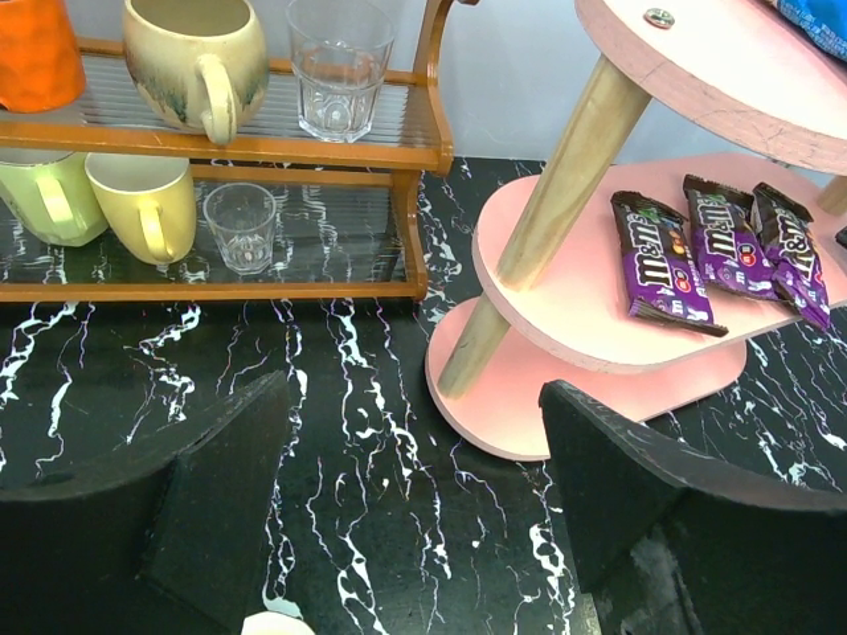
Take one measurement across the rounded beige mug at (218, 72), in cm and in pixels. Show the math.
Real size ≈ 9.7 cm
Edges: (129, 72), (269, 72)
Size in pixels = 269 - 129 = 140 px
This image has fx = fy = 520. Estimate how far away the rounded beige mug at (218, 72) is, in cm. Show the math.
Distance = focal length · real size / size in pixels = 520 · 9.7 / 140 = 36.0 cm
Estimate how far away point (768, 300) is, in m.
0.372
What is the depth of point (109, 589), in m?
0.061
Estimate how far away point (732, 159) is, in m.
0.487
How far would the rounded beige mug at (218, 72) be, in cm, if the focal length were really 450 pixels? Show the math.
Distance = focal length · real size / size in pixels = 450 · 9.7 / 140 = 31.2 cm
